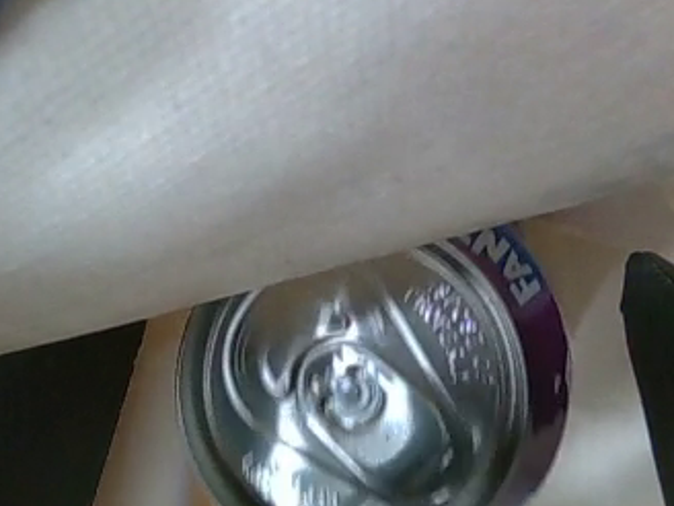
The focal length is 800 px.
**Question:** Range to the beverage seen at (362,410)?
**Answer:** Around 13 cm.

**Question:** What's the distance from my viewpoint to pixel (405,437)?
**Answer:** Around 13 cm.

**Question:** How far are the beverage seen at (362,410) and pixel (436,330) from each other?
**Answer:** Around 2 cm.

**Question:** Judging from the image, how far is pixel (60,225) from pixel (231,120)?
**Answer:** Around 2 cm.

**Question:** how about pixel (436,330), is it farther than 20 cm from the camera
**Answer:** Nope.

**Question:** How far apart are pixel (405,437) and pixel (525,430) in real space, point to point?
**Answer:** Around 2 cm.

